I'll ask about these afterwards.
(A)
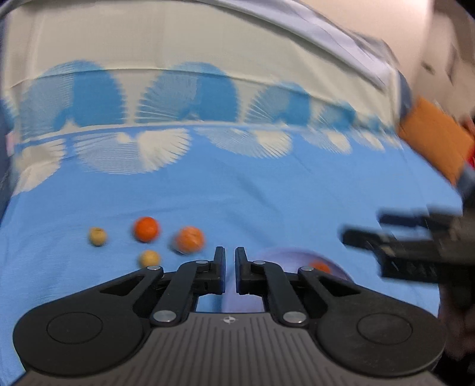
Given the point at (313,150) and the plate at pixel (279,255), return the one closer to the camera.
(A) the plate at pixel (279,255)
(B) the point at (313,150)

(A) the plate at pixel (279,255)

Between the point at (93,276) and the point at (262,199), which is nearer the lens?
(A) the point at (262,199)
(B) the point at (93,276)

(B) the point at (93,276)

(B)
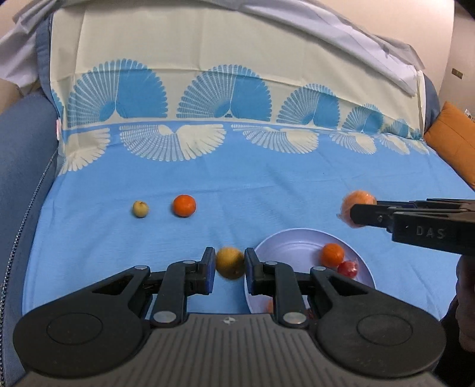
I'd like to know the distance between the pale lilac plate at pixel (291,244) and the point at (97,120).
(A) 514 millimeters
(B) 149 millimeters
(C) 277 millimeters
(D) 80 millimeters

(A) 514 millimeters

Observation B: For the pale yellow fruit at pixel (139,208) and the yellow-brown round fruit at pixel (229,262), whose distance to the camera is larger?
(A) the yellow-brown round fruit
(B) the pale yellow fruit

(B) the pale yellow fruit

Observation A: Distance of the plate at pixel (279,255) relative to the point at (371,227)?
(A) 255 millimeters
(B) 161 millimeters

(A) 255 millimeters

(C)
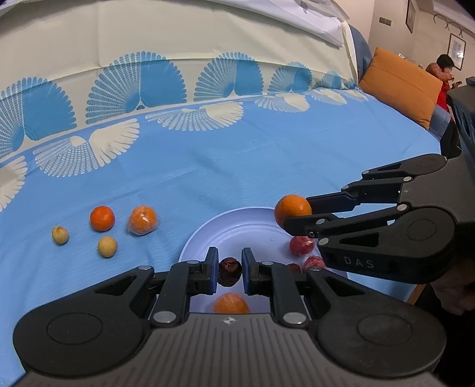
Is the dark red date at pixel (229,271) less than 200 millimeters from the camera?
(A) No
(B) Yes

(B) Yes

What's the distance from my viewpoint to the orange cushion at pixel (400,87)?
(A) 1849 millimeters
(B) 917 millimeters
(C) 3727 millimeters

(B) 917 millimeters

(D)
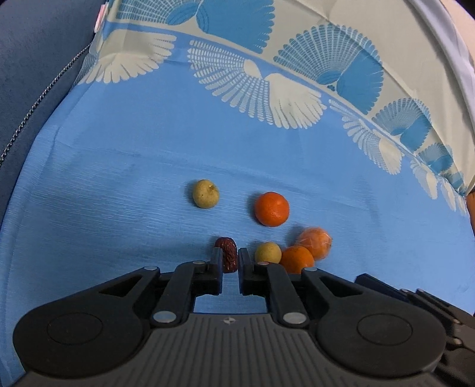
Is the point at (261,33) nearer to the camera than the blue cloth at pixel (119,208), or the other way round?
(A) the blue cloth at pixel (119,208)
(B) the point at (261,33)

(A) the blue cloth at pixel (119,208)

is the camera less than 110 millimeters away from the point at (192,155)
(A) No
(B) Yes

(A) No

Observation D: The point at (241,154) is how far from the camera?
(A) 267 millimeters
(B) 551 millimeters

(A) 267 millimeters

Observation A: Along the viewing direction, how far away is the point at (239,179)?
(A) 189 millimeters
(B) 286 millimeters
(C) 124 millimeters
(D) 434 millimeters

(D) 434 millimeters

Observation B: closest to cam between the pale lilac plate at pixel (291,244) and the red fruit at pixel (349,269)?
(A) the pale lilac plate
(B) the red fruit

(B) the red fruit

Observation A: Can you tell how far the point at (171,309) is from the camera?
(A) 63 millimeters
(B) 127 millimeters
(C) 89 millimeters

(A) 63 millimeters

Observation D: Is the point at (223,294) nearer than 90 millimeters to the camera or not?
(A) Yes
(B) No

(B) No

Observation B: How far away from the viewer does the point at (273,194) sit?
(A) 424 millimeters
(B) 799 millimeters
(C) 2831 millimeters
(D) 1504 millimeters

(A) 424 millimeters

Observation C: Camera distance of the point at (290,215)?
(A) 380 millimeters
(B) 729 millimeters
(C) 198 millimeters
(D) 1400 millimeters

(C) 198 millimeters

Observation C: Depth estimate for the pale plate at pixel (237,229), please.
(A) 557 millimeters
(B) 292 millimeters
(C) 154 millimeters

(B) 292 millimeters

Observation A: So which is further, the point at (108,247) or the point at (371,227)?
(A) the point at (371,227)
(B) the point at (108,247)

(A) the point at (371,227)

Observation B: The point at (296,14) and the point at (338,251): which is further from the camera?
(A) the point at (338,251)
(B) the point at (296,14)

(B) the point at (296,14)

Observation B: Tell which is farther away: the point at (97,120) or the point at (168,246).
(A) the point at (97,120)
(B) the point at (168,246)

(A) the point at (97,120)

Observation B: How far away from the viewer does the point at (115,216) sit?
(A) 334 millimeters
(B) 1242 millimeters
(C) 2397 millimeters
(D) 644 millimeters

(A) 334 millimeters

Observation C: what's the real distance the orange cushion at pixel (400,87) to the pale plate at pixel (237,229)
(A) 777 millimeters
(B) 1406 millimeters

(B) 1406 millimeters

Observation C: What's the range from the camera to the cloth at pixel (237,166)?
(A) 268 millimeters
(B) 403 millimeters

(B) 403 millimeters

